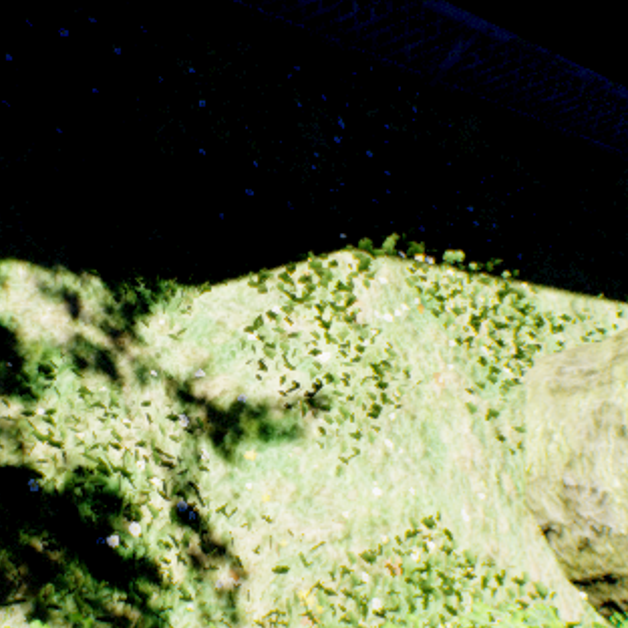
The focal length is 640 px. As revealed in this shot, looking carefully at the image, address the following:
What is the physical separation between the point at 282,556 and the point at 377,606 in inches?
26.5

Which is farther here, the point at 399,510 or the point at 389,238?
the point at 389,238

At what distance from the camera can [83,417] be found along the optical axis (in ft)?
13.5

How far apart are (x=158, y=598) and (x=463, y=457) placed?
283cm

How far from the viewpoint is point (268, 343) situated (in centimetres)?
478

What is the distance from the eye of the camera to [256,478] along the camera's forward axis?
4.50m

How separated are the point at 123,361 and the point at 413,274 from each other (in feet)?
10.1

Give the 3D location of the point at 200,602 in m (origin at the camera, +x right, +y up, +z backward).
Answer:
(-0.73, -1.86, -3.92)

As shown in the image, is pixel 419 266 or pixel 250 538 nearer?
pixel 250 538

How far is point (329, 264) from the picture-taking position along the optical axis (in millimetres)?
5813

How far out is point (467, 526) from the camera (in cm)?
507

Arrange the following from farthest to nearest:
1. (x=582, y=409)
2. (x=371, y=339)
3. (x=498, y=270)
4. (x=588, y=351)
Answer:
(x=498, y=270), (x=588, y=351), (x=582, y=409), (x=371, y=339)

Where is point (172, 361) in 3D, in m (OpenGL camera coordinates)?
(-1.10, -0.37, -4.83)

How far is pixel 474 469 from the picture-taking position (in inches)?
215

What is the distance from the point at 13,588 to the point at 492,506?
371cm

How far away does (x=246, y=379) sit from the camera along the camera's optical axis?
4.90 meters

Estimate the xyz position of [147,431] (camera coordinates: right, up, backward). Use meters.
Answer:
(-1.18, -0.84, -4.37)

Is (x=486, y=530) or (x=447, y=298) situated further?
(x=447, y=298)

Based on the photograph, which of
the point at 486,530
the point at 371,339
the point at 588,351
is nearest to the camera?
the point at 486,530

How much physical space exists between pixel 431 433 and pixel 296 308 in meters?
1.49

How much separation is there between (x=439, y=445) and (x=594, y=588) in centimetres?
160

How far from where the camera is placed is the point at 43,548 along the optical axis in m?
3.50

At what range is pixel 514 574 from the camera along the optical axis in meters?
5.08
